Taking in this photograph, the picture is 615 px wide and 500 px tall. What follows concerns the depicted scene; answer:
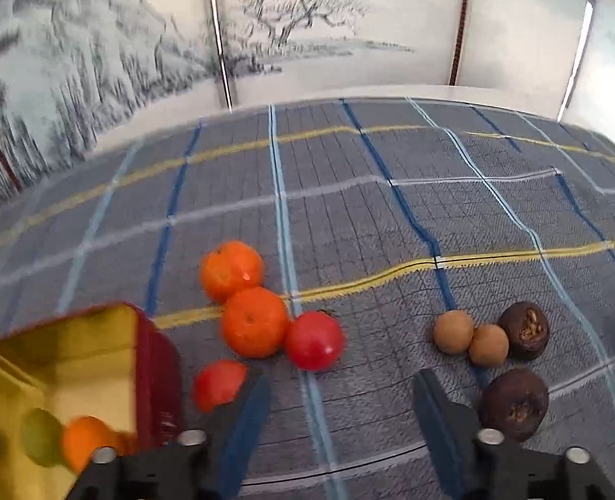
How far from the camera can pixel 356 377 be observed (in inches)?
5.85

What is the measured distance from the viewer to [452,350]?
144mm

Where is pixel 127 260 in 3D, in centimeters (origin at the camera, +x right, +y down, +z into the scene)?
(-14.7, 0.4, 22.8)

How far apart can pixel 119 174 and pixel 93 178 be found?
0.059 meters

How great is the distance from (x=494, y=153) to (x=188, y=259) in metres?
0.323

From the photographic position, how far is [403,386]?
0.465ft

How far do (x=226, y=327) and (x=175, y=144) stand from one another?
0.314 meters

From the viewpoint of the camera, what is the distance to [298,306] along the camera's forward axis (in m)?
0.182

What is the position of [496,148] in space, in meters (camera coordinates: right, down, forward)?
(0.212, -0.126, 0.307)

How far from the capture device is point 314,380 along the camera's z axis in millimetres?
150

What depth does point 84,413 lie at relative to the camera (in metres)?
0.141

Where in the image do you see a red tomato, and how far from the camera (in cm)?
(314,340), 13.8 cm

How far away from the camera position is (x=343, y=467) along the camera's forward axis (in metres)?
0.117

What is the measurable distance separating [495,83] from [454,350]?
0.749m

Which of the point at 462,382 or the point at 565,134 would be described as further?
the point at 565,134

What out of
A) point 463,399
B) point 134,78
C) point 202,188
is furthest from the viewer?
point 134,78

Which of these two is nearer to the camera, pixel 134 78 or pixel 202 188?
pixel 202 188

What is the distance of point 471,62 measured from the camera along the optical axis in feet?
1.821

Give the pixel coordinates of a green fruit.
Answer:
[42, 436]
